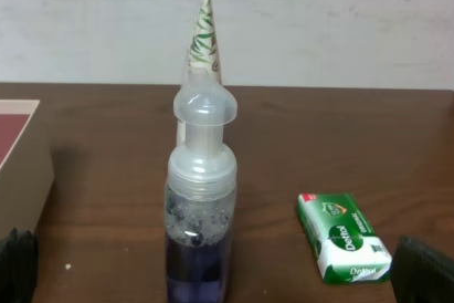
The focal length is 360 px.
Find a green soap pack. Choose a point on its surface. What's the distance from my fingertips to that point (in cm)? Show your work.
Where the fingertips would meet: pixel (212, 263), depth ≈ 9.5 cm
Green soap pack: pixel (352, 256), depth ≈ 28.1 cm
Ahead = object depth - fingertip depth = 28.1 - 9.5 = 18.6 cm
Right of the fingertips ≈ 11.0 cm
Down from the fingertips ≈ 6.4 cm
Total distance = √(ahead² + right² + down²) = √(18.6² + 11.0² + 6.4²) = 22.5 cm
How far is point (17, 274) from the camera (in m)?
0.086
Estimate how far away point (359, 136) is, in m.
0.502
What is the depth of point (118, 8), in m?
0.540
